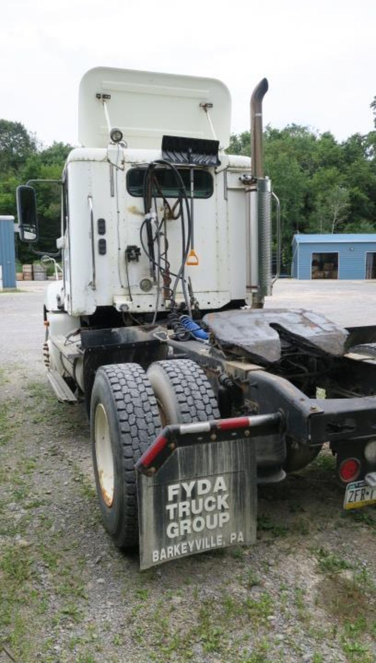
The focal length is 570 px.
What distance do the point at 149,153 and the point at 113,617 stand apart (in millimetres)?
3640

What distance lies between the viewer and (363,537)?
329 cm

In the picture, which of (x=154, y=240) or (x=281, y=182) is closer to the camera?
(x=154, y=240)

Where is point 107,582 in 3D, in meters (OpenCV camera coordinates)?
(-0.41, 1.27, 2.88)

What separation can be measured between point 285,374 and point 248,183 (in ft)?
7.19

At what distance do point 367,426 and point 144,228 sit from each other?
2.84m

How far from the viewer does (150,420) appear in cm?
307

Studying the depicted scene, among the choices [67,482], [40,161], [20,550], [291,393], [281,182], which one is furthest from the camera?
[40,161]

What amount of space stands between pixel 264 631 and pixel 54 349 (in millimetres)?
3826

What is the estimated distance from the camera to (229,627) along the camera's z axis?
251 centimetres

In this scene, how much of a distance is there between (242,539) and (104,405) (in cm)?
105

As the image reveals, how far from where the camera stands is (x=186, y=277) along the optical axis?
201 inches

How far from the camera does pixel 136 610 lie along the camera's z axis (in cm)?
264

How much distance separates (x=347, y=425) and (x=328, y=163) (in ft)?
223

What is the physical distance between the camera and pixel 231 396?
128 inches

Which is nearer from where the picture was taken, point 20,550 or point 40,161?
point 20,550

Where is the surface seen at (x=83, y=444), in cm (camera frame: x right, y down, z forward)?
(-94, 102, 510)

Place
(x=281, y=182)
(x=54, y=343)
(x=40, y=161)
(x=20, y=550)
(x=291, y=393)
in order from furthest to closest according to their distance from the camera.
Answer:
(x=40, y=161) → (x=281, y=182) → (x=54, y=343) → (x=20, y=550) → (x=291, y=393)

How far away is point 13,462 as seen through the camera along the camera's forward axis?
15.2 feet

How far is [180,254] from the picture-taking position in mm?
5039

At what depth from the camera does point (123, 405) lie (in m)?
3.10

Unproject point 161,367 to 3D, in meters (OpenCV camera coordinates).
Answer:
(-0.16, 0.21, 3.36)

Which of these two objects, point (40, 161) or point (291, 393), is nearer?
point (291, 393)
